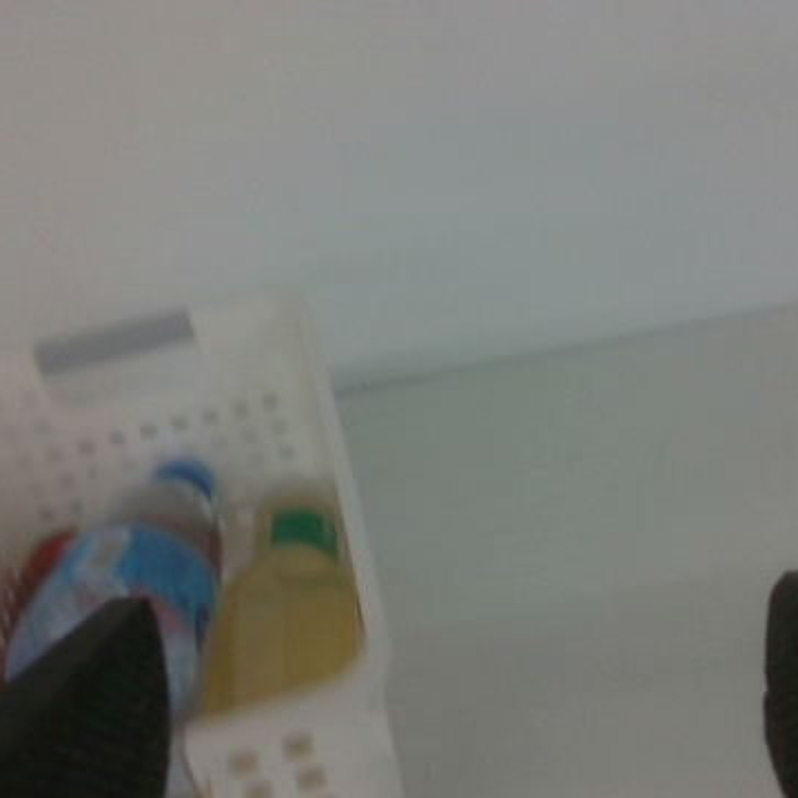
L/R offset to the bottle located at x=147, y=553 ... 0.118 meters to the left
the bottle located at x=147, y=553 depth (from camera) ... 0.390 meters
